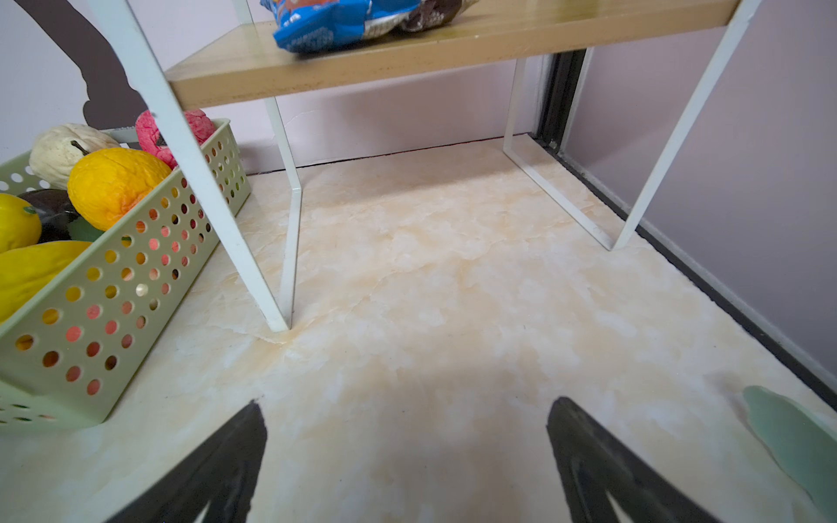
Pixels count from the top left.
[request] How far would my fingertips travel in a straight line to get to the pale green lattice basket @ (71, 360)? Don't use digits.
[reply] twenty centimetres
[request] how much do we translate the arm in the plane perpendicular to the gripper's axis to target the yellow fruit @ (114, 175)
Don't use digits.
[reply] left by twenty-three centimetres and up by three centimetres
